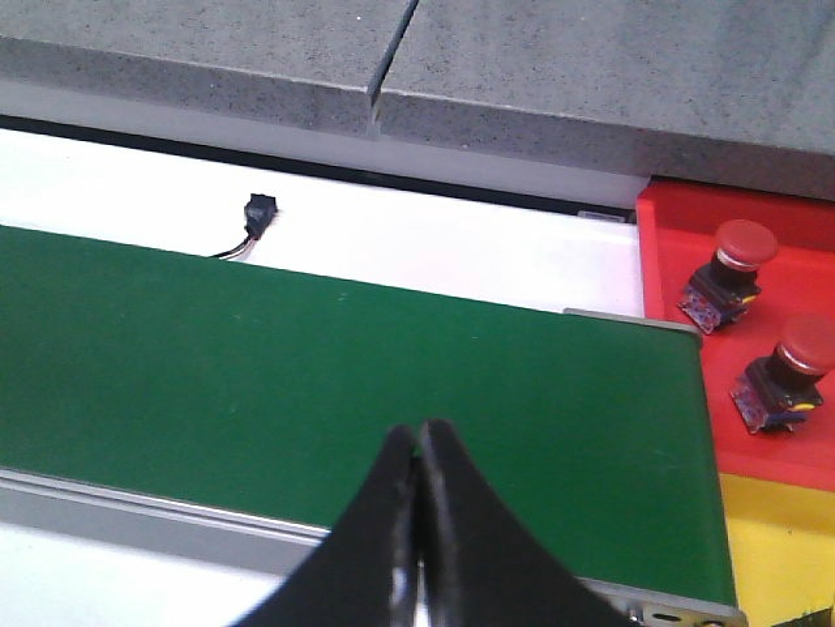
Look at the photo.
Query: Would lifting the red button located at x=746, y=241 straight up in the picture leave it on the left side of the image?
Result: No.
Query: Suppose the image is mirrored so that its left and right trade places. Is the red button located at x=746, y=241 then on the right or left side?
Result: Left.
